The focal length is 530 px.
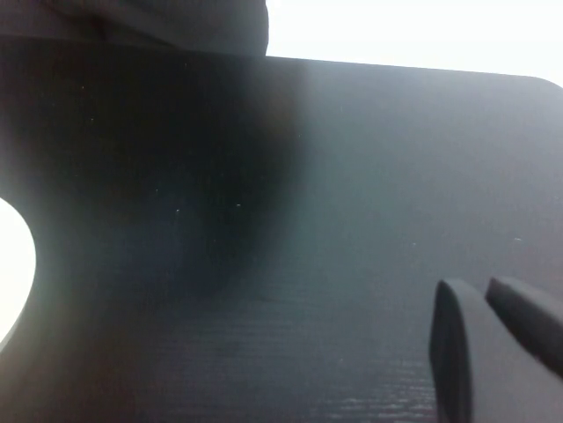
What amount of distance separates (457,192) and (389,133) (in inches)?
2.89

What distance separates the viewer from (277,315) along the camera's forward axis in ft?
0.86

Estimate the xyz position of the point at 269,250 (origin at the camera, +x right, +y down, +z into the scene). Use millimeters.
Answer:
(-2, 18, 292)

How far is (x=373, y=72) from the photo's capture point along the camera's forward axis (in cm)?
46.9

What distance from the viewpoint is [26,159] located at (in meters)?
0.32

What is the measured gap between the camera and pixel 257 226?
1.004 ft

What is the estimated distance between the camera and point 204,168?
1.110ft

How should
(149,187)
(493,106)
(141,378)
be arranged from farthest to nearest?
(493,106) → (149,187) → (141,378)

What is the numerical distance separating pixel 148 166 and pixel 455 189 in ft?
0.66

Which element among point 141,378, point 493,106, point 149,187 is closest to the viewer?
point 141,378

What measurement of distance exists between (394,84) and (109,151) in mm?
250

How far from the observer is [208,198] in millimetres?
318

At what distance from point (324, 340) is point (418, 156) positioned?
0.594 feet

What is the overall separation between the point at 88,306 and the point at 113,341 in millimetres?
24

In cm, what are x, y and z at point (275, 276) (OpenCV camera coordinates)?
(0.1, 3.1, 27.9)

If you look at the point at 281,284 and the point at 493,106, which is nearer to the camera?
the point at 281,284

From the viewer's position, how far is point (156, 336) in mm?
245

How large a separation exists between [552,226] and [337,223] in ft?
0.46

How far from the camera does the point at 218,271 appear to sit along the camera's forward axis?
0.28 metres

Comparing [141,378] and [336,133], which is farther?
[336,133]

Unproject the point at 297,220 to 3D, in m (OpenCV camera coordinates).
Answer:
(0.014, 0.002, 0.313)

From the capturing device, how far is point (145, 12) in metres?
0.49

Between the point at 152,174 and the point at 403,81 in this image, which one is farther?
the point at 403,81
